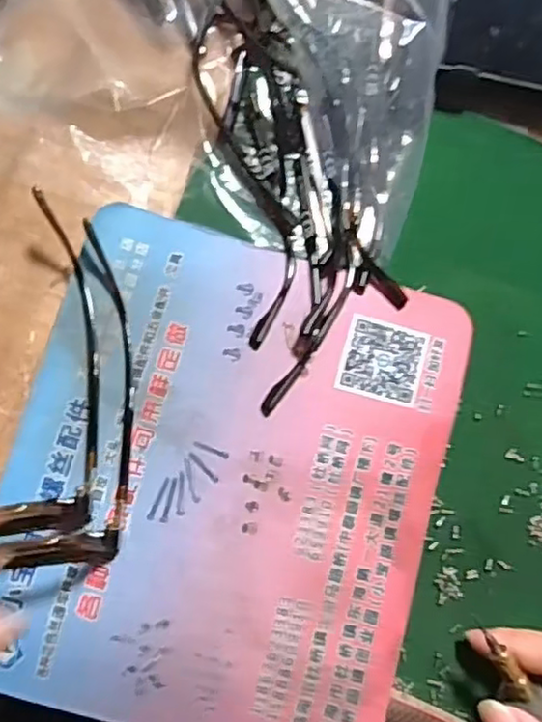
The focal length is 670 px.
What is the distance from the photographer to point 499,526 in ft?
1.044

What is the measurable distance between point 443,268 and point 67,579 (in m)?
0.234

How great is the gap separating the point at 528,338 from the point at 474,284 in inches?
1.49

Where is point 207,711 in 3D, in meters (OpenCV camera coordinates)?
(-0.028, 0.157, 0.298)

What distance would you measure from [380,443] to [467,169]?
0.486 feet

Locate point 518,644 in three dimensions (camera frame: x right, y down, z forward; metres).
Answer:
(0.102, 0.117, 0.278)

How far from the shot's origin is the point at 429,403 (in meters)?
0.319

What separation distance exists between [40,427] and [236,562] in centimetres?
11.2

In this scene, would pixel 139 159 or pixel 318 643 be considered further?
pixel 139 159

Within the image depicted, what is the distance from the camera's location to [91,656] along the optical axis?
299mm

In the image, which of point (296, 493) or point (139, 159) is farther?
point (139, 159)

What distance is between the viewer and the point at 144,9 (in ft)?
1.187

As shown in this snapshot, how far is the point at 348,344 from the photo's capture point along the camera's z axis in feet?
1.077

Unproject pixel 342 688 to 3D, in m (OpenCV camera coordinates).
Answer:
(0.032, 0.146, 0.298)

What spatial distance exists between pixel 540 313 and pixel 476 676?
0.573 feet

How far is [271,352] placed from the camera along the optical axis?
1.069 ft

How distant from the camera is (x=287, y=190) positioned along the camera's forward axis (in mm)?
341

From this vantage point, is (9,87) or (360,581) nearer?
(360,581)

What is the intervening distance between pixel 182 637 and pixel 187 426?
95 millimetres

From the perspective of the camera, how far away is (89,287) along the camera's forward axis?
325 mm

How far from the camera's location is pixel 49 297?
332 mm
